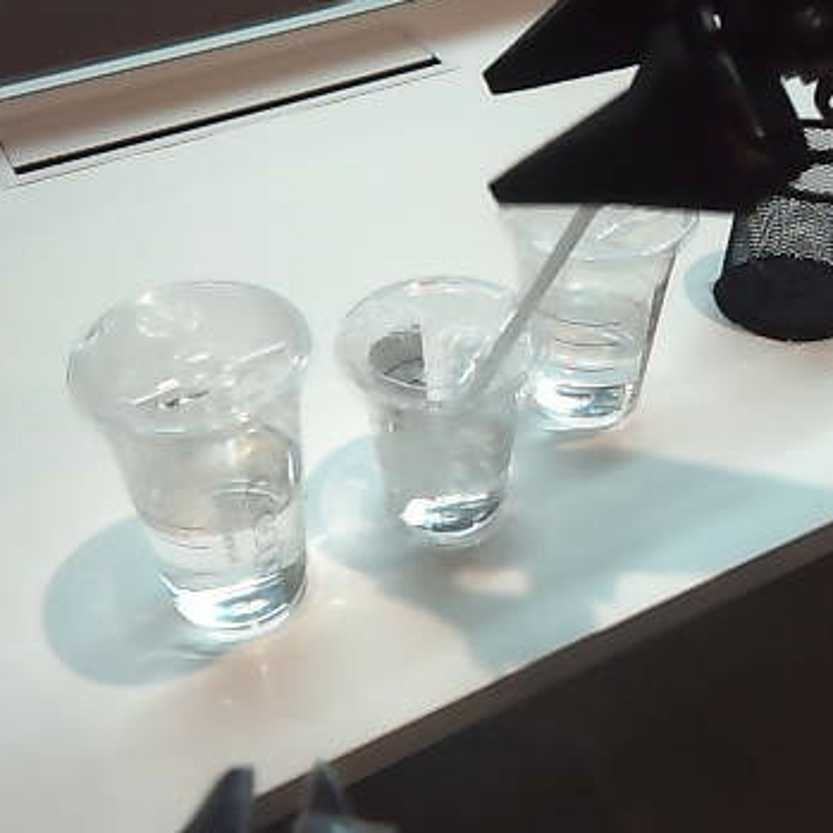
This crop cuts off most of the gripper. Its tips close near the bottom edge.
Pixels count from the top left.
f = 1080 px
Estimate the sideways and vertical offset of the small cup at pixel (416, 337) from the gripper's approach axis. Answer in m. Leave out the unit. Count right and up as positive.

[0.02, -0.14]

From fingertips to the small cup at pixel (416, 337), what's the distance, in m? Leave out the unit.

0.40

